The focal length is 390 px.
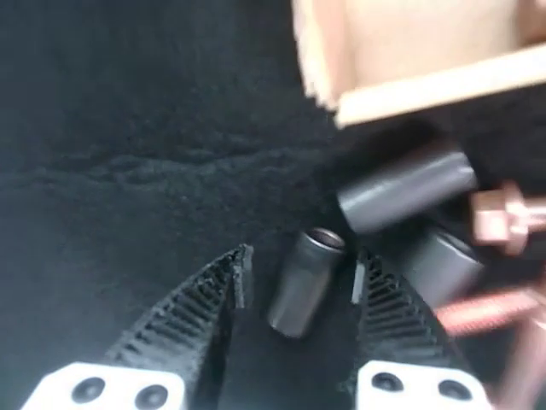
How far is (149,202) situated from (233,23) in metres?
0.084

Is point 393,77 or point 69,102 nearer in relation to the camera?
point 393,77

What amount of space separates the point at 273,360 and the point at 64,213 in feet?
0.417

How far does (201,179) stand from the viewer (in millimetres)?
161

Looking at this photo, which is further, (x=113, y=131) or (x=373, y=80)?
(x=113, y=131)

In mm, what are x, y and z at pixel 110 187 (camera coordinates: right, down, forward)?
(-74, -5, 182)

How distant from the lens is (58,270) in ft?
0.691

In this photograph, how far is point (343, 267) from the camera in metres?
0.148

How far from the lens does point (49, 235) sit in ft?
0.680

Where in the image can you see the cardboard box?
[426,85]

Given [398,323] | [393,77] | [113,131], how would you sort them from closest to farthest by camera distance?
[398,323]
[393,77]
[113,131]

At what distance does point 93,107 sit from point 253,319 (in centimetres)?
11.8

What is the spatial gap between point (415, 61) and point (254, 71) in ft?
0.182

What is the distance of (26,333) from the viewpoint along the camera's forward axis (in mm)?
235

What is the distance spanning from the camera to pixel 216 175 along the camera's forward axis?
0.158m

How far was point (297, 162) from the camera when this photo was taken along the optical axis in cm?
14.4

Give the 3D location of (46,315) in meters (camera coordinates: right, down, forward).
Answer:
(-0.128, 0.067, 0.224)

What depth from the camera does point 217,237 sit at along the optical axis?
16.5cm
